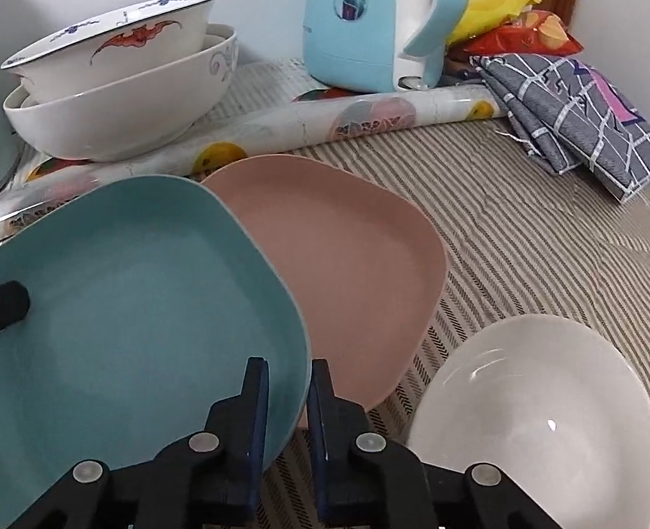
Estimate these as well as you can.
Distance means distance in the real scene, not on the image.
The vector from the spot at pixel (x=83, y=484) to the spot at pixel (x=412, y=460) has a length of 0.070 meters.
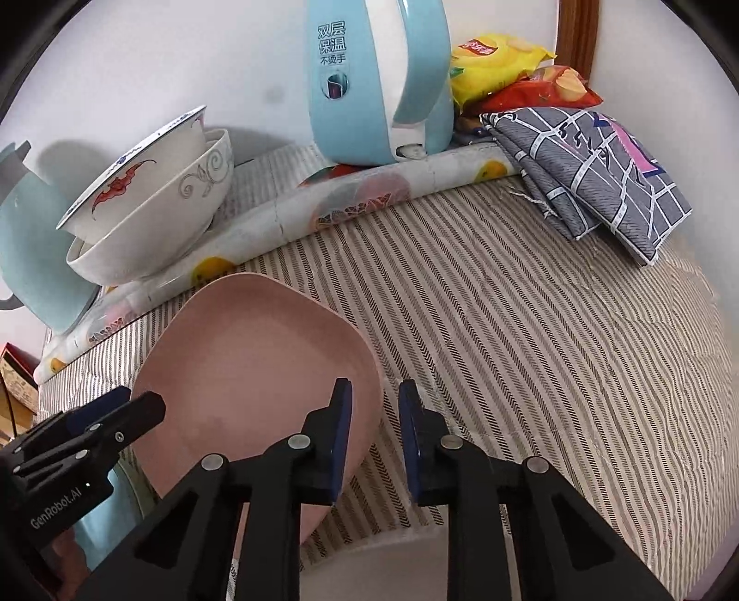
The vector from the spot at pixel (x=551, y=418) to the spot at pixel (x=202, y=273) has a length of 0.250 meters.
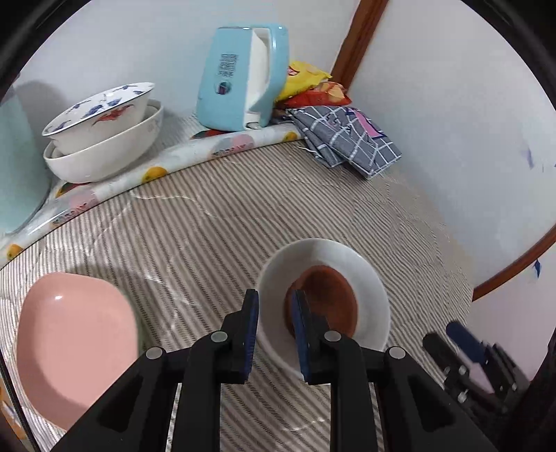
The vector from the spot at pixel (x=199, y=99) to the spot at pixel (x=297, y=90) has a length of 0.221 meters.
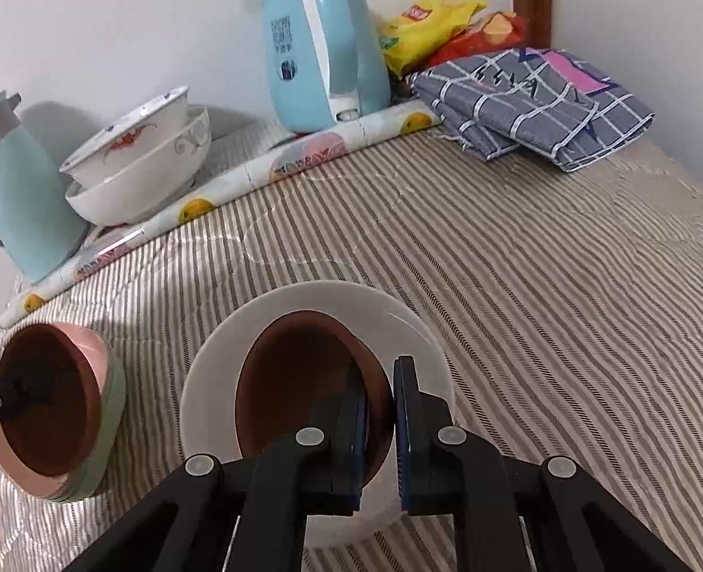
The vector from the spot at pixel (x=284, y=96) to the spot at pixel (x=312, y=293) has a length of 0.293 meters.
